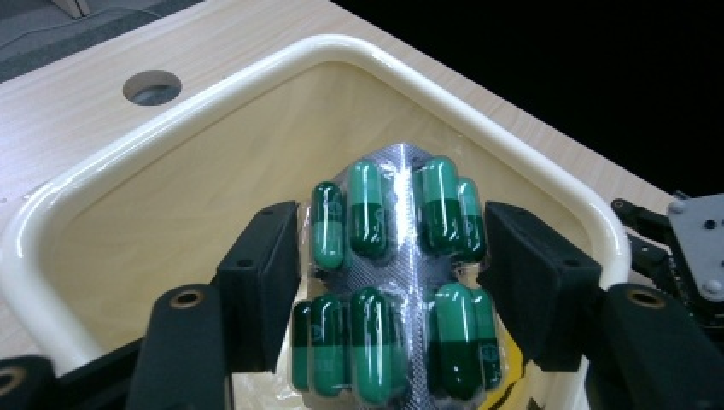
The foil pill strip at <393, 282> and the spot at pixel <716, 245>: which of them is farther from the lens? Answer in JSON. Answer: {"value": "spot at pixel <716, 245>"}
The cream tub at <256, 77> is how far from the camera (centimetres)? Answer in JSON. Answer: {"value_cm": 14.9}
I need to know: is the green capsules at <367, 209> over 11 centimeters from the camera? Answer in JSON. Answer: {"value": false}
